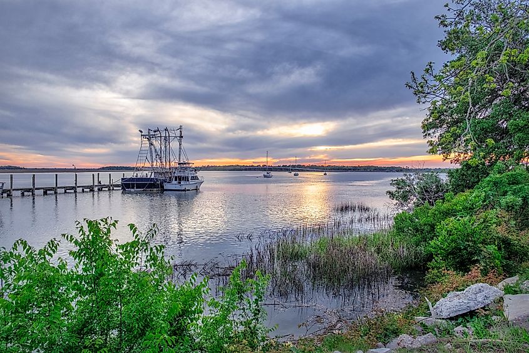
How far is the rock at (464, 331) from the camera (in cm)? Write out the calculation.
Edge pixels: (453, 331), (473, 331)
True span ≈ 30.8 cm
Span in the image = 473 - 453 = 20 px
Focal length ≈ 330 px
Distance = focal length · true span / span in the image = 330 · 30.8 / 20 = 508.2 cm
